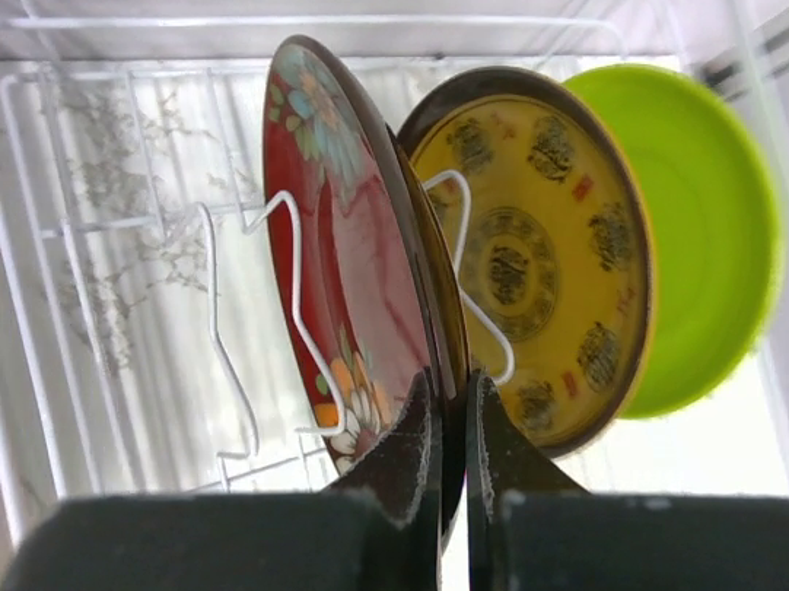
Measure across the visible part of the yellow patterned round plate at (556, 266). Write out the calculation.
True size ≈ 13.1 cm
Opposite edges: (480, 69), (617, 411)
Apparent size = √((617 - 480)² + (411 - 69)²) = 368 px
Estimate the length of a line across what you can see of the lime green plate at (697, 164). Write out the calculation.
True size ≈ 12.4 cm
Opposite edges: (658, 67), (712, 388)
Apparent size = √((712 - 658)² + (388 - 67)²) = 326 px
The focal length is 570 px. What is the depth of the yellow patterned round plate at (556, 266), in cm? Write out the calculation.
Distance from the camera = focal length · true size / apparent size = 570 · 13.1 / 368 = 20.3 cm
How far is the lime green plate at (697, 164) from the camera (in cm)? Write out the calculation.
Distance from the camera = focal length · true size / apparent size = 570 · 12.4 / 326 = 21.7 cm
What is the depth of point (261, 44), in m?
0.263
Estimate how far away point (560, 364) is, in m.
0.213
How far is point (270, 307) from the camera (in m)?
0.265
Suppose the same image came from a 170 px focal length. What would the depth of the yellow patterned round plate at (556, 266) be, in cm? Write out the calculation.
Distance from the camera = focal length · true size / apparent size = 170 · 13.1 / 368 = 6.1 cm
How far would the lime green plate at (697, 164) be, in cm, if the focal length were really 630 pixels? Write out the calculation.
Distance from the camera = focal length · true size / apparent size = 630 · 12.4 / 326 = 24.0 cm
